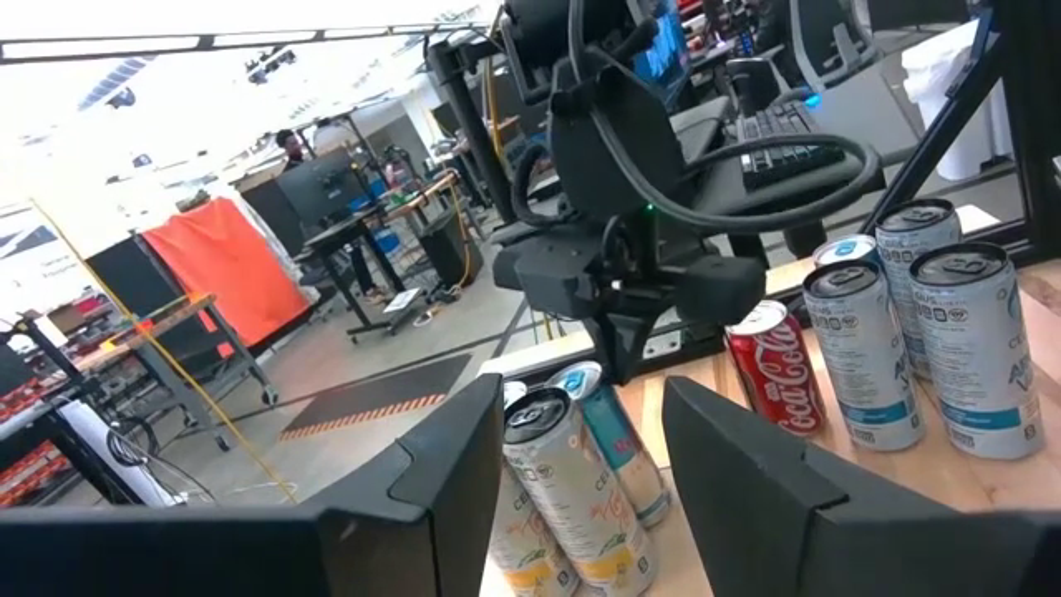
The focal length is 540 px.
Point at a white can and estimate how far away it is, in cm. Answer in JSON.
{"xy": [967, 296], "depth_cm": 33.9}
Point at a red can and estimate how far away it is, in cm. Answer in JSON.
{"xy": [765, 339], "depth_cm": 45.0}
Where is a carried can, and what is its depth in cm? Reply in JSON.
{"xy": [846, 289], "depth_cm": 39.3}
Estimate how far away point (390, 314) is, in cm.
445.1
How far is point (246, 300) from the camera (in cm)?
512.2
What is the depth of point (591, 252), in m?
0.307
